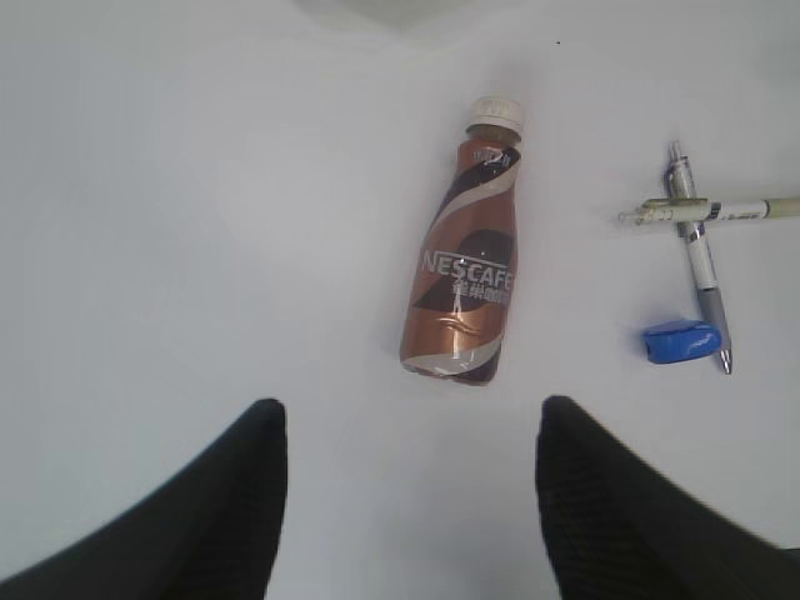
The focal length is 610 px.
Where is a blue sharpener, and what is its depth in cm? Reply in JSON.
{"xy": [676, 340], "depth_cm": 35.9}
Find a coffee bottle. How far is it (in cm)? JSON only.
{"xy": [465, 278], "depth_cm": 33.6}
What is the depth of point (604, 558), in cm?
8.8
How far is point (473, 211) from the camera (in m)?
0.344
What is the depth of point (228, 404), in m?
0.388
